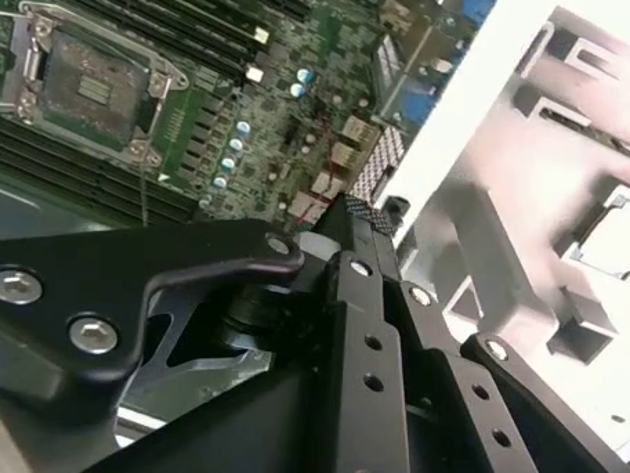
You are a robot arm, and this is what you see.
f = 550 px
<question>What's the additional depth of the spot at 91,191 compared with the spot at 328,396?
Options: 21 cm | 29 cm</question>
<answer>29 cm</answer>
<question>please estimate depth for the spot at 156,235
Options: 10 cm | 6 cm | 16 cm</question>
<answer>10 cm</answer>
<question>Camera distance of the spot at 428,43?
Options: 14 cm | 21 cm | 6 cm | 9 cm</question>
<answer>21 cm</answer>
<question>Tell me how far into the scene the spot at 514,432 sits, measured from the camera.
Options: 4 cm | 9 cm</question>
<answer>9 cm</answer>
